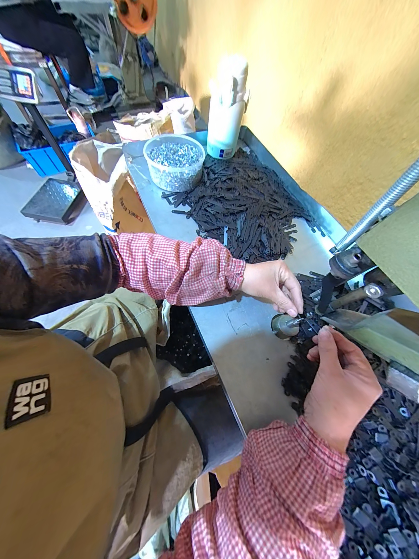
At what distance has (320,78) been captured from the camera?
1.05m

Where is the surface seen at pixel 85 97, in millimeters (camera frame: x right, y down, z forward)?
(-1261, -1842, 1811)

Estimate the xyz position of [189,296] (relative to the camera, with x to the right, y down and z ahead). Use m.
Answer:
(-0.037, 0.031, 0.322)

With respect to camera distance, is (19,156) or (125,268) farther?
(19,156)

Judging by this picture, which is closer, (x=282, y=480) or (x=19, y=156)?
(x=282, y=480)

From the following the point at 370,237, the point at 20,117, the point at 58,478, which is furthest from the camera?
the point at 20,117

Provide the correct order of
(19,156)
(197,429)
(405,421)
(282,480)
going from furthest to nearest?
1. (19,156)
2. (197,429)
3. (405,421)
4. (282,480)

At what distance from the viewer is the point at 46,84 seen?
5.556 ft

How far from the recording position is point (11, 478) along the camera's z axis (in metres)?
0.14

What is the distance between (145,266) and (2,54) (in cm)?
234.5

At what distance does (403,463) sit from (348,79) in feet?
4.85

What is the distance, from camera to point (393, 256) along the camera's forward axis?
0.12m

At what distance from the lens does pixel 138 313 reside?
56.2 centimetres

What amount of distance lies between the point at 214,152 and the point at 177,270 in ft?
1.50

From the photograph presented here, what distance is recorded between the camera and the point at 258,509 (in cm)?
20.0

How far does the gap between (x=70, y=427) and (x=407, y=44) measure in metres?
1.50

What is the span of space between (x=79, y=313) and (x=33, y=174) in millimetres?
1856

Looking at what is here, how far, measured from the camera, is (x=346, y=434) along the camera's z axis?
0.661 ft

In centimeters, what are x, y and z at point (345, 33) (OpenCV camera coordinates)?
(65.6, -118.6, 86.1)

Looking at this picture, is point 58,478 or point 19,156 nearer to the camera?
point 58,478

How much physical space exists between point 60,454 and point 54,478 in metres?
0.02

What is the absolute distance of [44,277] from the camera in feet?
0.69

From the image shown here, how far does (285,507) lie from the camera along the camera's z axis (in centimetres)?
18.7
